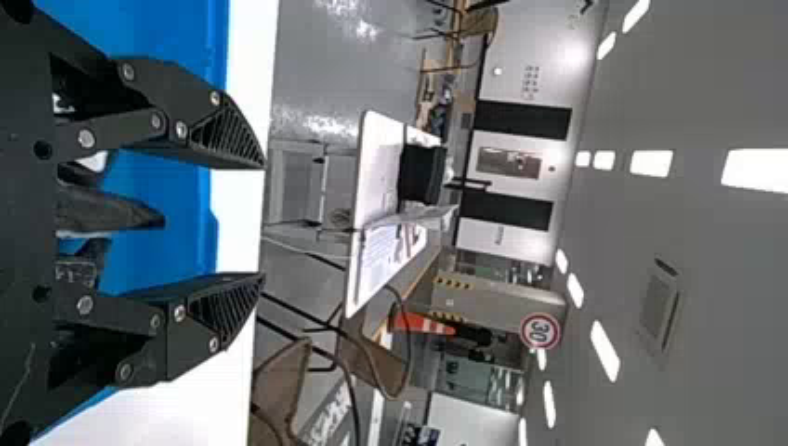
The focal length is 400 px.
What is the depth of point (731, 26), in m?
3.305
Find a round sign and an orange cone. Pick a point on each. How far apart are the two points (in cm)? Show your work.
Round sign: at (539, 327), depth ≈ 496.9 cm
Orange cone: at (422, 324), depth ≈ 498.8 cm
Gap in the image plane ≈ 145.1 cm
Depth gap = 498.8 - 496.9 = 1.9 cm
Straight-line distance = sqrt(gap in the image plane^2 + depth gap^2) = sqrt(145.1^2 + 1.9^2) = 145.1 cm
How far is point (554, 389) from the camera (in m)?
7.152
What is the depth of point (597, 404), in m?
4.903
